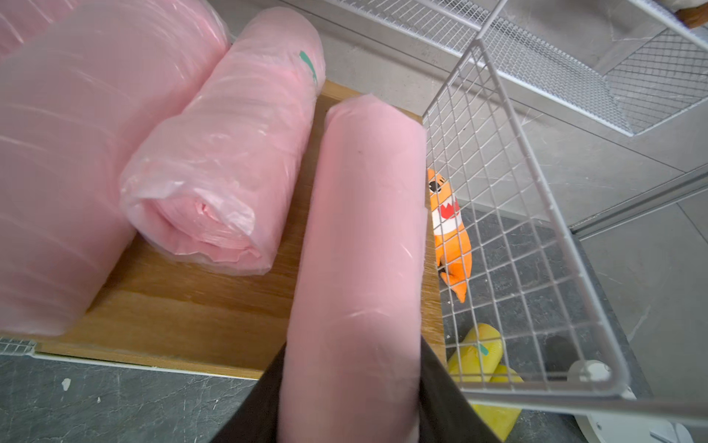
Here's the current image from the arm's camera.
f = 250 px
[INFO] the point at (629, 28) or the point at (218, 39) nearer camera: The point at (218, 39)
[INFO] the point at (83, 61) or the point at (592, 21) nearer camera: The point at (83, 61)
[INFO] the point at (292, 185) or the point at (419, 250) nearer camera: The point at (419, 250)
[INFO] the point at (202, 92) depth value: 10.2 centimetres
